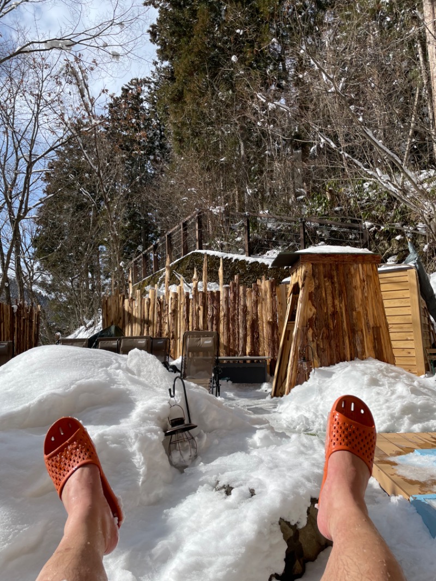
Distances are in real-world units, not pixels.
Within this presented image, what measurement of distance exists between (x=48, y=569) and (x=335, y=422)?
1230 millimetres

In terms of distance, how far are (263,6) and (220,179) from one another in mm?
6693

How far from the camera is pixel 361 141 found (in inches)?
351

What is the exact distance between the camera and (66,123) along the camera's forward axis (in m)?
12.4

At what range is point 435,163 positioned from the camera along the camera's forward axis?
12070mm

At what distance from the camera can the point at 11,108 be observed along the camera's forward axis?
37.9 ft

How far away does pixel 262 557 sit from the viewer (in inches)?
67.9

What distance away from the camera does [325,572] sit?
1225 millimetres

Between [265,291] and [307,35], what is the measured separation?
454 inches

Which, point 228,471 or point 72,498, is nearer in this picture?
point 72,498

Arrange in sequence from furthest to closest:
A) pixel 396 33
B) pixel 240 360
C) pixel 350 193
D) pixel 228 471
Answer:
pixel 350 193 → pixel 396 33 → pixel 240 360 → pixel 228 471

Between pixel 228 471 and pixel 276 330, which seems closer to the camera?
pixel 228 471

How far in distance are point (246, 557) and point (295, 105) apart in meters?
14.9

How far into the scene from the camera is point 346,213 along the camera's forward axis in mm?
13961

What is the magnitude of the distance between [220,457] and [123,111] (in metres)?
13.3

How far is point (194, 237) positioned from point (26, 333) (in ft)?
24.2

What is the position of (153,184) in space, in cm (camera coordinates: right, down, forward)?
(-337, -553, 2092)

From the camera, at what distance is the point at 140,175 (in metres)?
22.4

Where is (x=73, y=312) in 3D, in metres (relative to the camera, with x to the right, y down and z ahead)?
(-8.64, 1.32, 24.05)

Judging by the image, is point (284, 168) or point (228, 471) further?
point (284, 168)

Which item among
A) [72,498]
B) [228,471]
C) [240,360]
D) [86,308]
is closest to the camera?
[72,498]

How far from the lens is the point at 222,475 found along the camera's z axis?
87.9 inches

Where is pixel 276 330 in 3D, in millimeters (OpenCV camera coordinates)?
(1094, 755, 7559)
